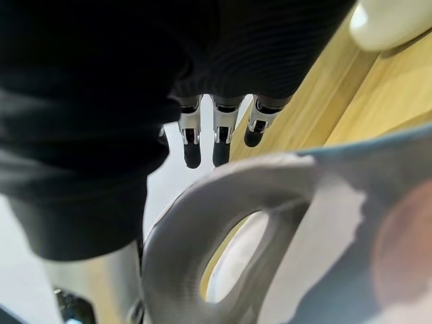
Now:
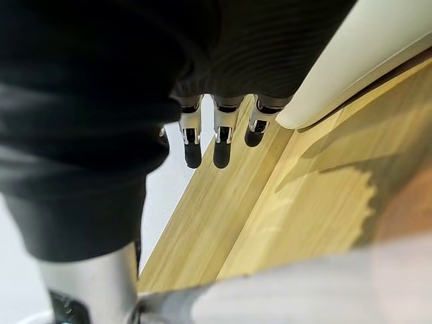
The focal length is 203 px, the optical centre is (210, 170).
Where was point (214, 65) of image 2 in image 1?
on the gripper
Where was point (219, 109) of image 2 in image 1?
on the gripper
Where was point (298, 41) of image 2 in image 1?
on the gripper
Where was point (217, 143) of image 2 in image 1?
on the gripper
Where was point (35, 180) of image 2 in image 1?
on the gripper
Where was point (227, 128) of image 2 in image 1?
on the gripper
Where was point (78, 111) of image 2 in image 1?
on the gripper
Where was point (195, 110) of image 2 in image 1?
on the gripper
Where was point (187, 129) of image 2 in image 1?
on the gripper
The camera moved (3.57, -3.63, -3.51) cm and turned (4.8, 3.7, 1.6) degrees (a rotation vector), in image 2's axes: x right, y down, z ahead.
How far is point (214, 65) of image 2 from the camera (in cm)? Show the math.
In image 1: it moves with the camera, so can't triangulate
Estimated depth ≈ 6.7 cm
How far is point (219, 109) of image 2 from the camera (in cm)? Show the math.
In image 1: it moves with the camera, so can't triangulate
Estimated depth ≈ 11.8 cm
